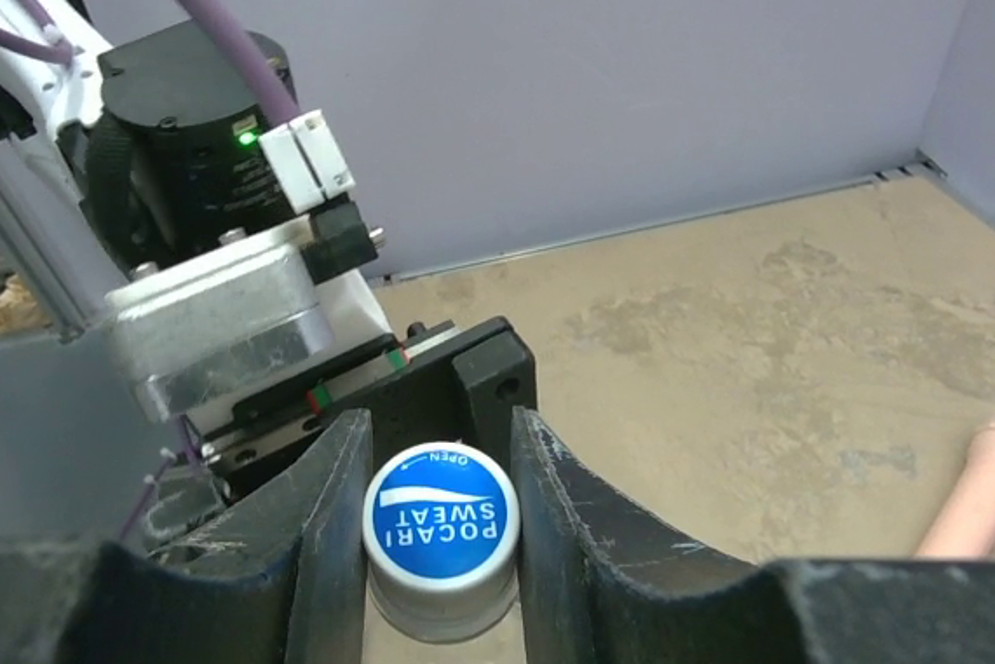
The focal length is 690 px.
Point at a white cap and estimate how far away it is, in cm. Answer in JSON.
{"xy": [439, 504], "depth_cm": 11.9}
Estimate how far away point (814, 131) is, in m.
0.796
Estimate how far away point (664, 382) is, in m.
0.616
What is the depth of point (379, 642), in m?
0.483
